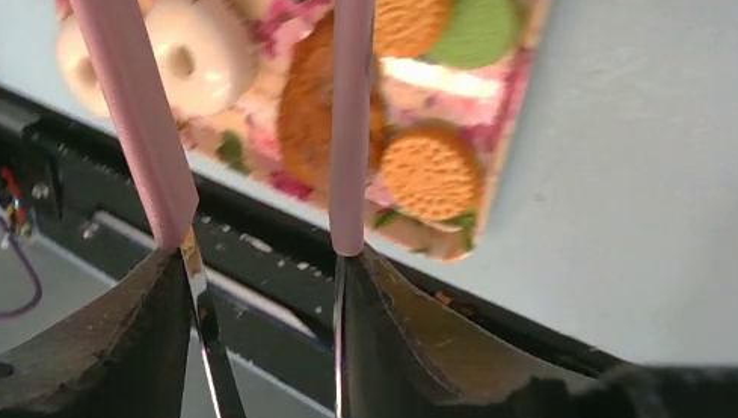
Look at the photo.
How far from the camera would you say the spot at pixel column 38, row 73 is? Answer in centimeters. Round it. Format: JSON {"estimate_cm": 46}
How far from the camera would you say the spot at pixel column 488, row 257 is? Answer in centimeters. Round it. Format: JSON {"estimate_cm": 35}
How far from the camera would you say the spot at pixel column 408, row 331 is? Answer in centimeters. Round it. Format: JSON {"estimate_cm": 9}
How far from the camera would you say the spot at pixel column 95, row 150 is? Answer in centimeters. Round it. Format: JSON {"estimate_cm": 48}
